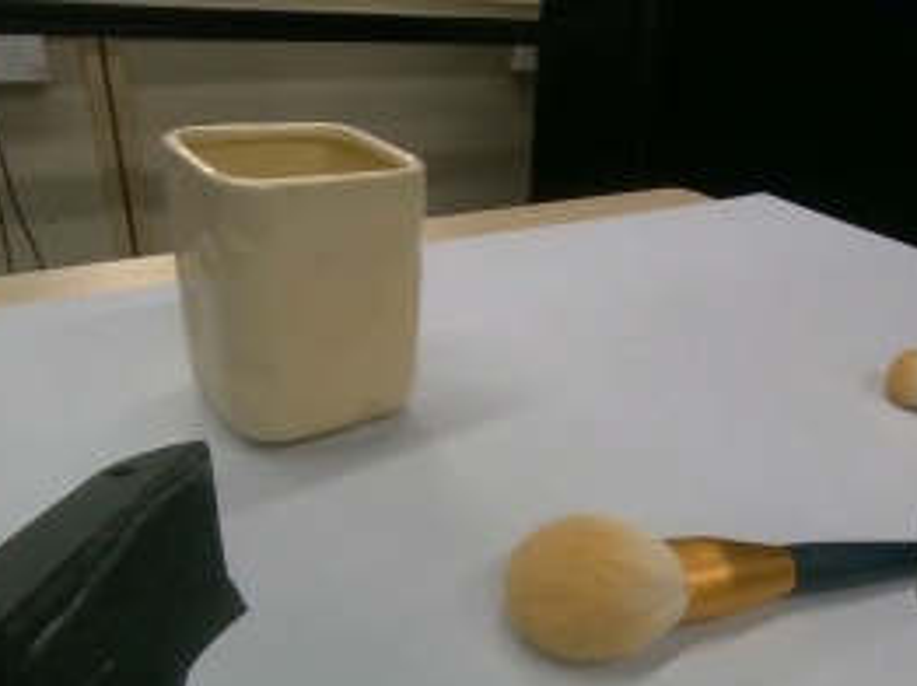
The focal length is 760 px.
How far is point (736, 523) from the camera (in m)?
0.298
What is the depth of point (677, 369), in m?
0.405
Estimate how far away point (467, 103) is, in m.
1.807
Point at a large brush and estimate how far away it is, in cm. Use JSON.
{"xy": [631, 582], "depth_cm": 22.4}
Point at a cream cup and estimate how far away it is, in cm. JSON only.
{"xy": [299, 267], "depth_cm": 26.8}
